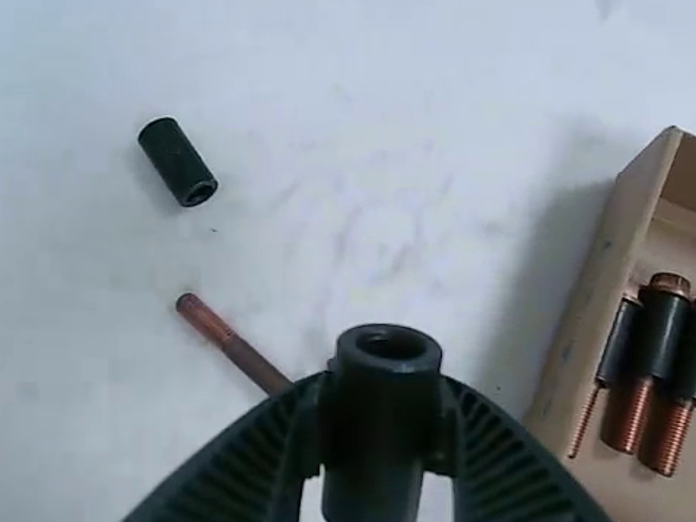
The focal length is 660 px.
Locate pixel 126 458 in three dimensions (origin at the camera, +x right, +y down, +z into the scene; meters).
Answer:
(-0.085, 0.076, 0.258)

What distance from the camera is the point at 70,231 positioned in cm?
28.3

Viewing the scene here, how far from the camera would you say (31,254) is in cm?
28.0

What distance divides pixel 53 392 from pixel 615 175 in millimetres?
251

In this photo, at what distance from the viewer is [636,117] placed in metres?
0.294

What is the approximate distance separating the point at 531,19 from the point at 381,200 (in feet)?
0.376

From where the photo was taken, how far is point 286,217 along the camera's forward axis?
0.927 feet

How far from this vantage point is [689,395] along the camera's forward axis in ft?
0.802

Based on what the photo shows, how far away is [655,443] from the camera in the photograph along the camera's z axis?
247 millimetres

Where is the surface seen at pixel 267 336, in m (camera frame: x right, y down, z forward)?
(-0.032, 0.031, 0.270)

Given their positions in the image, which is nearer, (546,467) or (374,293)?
(546,467)

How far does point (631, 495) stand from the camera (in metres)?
0.250

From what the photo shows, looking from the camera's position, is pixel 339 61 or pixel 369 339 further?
pixel 339 61

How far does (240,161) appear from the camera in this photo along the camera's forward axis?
0.949 feet

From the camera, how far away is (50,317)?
0.273 meters

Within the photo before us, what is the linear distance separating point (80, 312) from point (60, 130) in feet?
0.264

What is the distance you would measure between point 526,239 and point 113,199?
17.5cm

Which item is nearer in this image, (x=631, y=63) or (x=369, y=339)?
(x=369, y=339)

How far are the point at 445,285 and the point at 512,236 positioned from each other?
3.7cm

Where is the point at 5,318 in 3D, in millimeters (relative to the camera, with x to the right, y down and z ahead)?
(-135, 23, 273)

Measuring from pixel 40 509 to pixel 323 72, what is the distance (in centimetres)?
21.1
